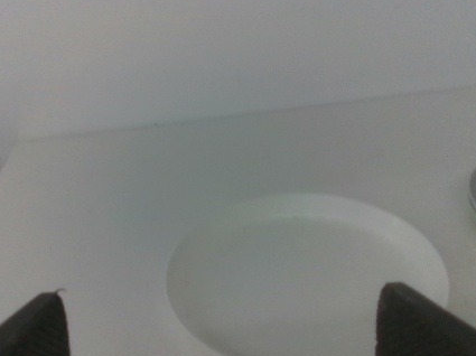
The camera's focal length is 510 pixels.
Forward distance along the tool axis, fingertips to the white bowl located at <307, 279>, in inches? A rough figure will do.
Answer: Around 8 in
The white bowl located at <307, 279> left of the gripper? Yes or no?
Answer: No
